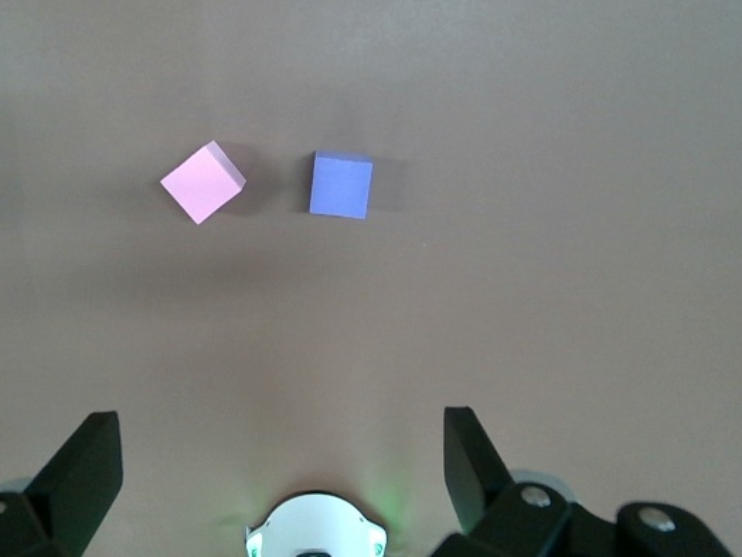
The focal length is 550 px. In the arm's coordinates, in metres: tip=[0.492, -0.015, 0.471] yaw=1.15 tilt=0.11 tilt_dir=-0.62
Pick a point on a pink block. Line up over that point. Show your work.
Pink block: at (207, 180)
Going straight down, the gripper lands at: (313, 186)
Gap right in the picture ~ -0.109 m
Gap up in the picture ~ 0.008 m
Picture right, in the arm's axes = (cos(yaw), sin(yaw)) = (cos(1.15), sin(1.15)) = (0.408, 0.913)
Picture up, in the arm's axes = (-sin(yaw), cos(yaw)) = (-0.913, 0.408)
Move = gap right * picture right + gap up * picture up = -0.109 * (0.408, 0.913) + 0.008 * (-0.913, 0.408) = (-0.052, -0.096) m
Goal = tip + move = (0.492, -0.015) + (-0.052, -0.096) = (0.440, -0.111) m
Length of the move = sqrt((-0.052)**2 + (-0.096)**2) = 0.109 m
Lined up before moving (within 0.02 m)? 0.109 >= 0.02, so no
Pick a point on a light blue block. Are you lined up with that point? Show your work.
Light blue block: at (341, 175)
Going straight down, the gripper lands at: (313, 186)
Gap right in the picture ~ 0.030 m
Gap up in the picture ~ 0.012 m
Picture right, in the arm's axes = (cos(yaw), sin(yaw)) = (cos(1.15), sin(1.15)) = (0.408, 0.913)
Picture up, in the arm's axes = (-sin(yaw), cos(yaw)) = (-0.913, 0.408)
Move = gap right * picture right + gap up * picture up = 0.030 * (0.408, 0.913) + 0.012 * (-0.913, 0.408) = (0.001, 0.032) m
Goal = tip + move = (0.492, -0.015) + (0.001, 0.032) = (0.493, 0.017) m
Length of the move = sqrt(0.001**2 + 0.032**2) = 0.032 m
Lined up (within 0.02 m)? 0.032 >= 0.02, so no
